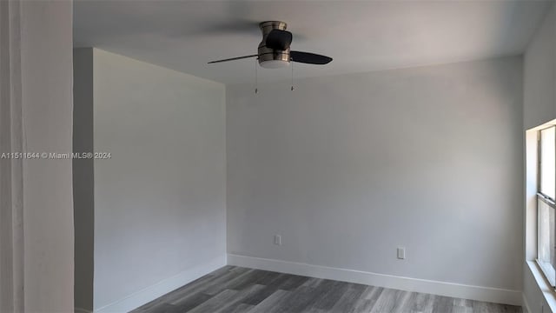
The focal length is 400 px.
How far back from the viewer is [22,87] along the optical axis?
462 mm

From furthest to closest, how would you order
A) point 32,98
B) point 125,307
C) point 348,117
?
point 348,117 > point 125,307 > point 32,98

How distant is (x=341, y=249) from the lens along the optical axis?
4684 mm

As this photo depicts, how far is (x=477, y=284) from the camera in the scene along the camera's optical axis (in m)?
4.04

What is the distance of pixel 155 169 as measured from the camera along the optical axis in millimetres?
4180

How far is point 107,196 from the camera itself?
3.62 meters

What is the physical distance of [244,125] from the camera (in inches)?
206

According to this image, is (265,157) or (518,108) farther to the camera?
(265,157)

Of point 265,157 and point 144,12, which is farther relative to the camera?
point 265,157

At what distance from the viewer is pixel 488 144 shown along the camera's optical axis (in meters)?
3.97

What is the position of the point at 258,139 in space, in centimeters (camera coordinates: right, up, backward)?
(-25, 22, -515)

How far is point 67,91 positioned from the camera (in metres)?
0.53

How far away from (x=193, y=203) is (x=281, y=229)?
115 cm

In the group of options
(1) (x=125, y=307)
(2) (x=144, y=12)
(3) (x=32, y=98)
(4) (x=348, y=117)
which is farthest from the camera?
(4) (x=348, y=117)

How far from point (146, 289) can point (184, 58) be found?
2344mm

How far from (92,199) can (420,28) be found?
303 centimetres

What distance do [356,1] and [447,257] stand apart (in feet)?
9.68

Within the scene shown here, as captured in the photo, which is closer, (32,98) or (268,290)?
(32,98)

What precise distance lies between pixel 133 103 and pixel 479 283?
3.89 meters

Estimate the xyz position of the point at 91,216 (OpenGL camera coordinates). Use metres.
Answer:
(-1.64, -0.53, -3.51)

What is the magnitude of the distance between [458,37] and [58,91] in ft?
10.8

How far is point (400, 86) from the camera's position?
4324 millimetres

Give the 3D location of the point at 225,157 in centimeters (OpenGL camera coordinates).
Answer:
(-70, -2, -533)
